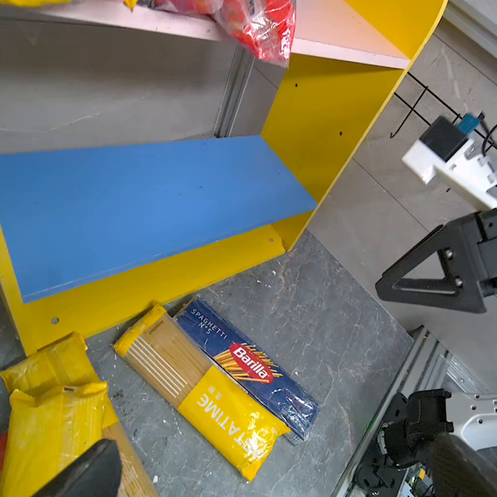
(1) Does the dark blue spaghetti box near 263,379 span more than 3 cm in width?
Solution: Yes
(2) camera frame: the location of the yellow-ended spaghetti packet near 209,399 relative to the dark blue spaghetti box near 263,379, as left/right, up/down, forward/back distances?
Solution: Left 8 cm; down 1 cm; back 4 cm
